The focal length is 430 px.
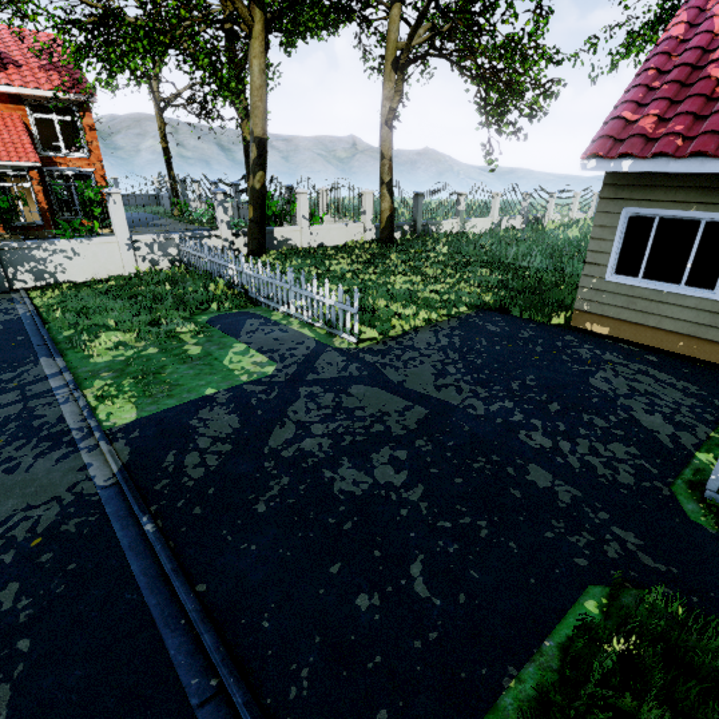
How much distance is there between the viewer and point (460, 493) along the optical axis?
4.40 meters

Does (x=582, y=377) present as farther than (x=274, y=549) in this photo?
Yes

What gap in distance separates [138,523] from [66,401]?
3.36 metres

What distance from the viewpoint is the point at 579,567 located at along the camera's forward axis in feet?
11.5

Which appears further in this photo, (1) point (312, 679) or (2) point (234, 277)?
(2) point (234, 277)

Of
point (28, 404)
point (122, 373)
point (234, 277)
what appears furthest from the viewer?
point (234, 277)

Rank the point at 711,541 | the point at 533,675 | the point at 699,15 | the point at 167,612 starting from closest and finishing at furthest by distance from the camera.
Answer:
the point at 533,675 → the point at 167,612 → the point at 711,541 → the point at 699,15

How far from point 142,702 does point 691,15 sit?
1317 centimetres

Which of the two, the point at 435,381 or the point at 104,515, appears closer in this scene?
the point at 104,515

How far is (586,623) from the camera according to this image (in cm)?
303

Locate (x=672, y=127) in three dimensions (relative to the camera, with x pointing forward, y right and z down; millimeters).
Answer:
(7238, 5305, -3892)

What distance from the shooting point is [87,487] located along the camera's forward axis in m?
4.76

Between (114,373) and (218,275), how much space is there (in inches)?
241

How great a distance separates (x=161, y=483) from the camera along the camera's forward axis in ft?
15.7

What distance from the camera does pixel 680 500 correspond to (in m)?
4.26

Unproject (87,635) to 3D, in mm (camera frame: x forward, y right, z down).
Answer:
(3160, -2020, 2064)

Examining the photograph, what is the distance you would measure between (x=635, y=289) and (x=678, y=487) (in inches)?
204

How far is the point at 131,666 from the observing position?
295 cm

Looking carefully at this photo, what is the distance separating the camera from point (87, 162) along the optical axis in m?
24.0

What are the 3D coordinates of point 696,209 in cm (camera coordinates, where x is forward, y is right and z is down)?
(733, 587, -259)

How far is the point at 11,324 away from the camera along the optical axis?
991 centimetres

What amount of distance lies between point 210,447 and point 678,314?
8463 millimetres

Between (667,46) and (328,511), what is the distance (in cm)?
1058
